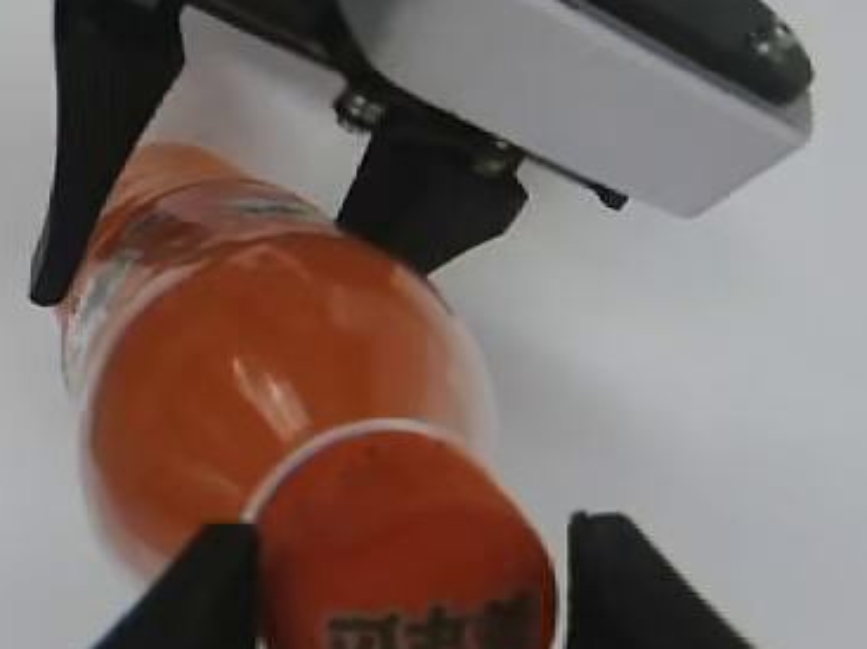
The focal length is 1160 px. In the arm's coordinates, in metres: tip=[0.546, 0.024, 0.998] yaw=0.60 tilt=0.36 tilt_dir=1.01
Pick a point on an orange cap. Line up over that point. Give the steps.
Orange cap: at (402, 624)
Spot straight below the gripper: (422, 609)
Gap right in the picture: about -0.005 m
Gap up in the picture: about 0.005 m
Picture right, in the arm's axes = (cos(yaw), sin(yaw)) = (cos(0.60), sin(0.60)) = (0.825, 0.565)
Picture up, in the arm's axes = (-sin(yaw), cos(yaw)) = (-0.565, 0.825)
Move = gap right * picture right + gap up * picture up = -0.005 * (0.825, 0.565) + 0.005 * (-0.565, 0.825) = (-0.007, 0.001) m
Goal = tip + move = (0.546, 0.024) + (-0.007, 0.001) = (0.539, 0.025) m
Length of the move = sqrt((-0.007)^2 + 0.001^2) = 0.007 m
Lined up to begin with (within 0.02 m)? 0.007 < 0.02, so yes
